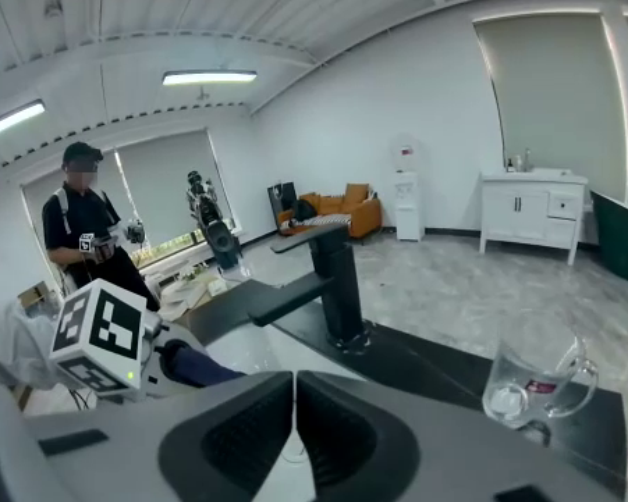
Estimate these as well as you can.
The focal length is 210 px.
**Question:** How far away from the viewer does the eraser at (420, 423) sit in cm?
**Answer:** No eraser in view.

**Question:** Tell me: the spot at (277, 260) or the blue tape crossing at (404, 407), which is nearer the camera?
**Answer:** Not in view.

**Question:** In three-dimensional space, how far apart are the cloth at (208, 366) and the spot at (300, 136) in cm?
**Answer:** 396

